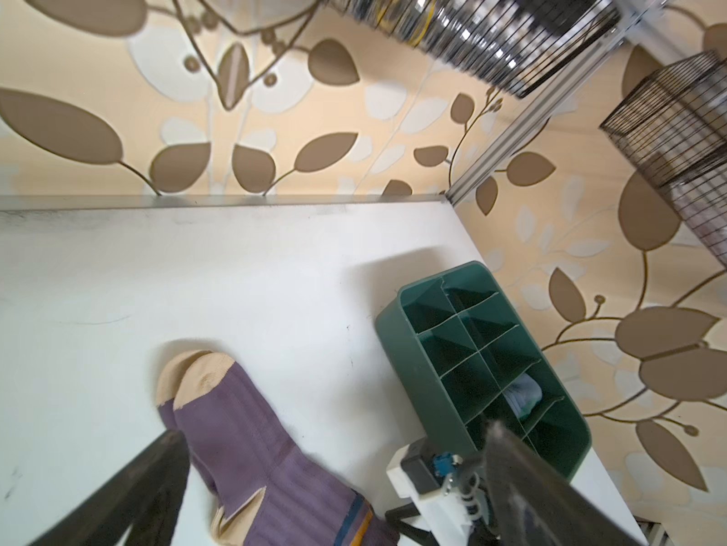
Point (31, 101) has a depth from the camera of 10.6 inches.
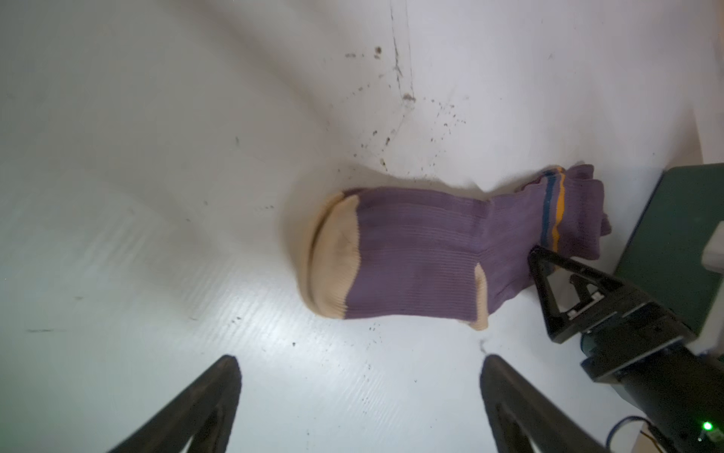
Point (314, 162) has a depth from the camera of 5.9 inches.
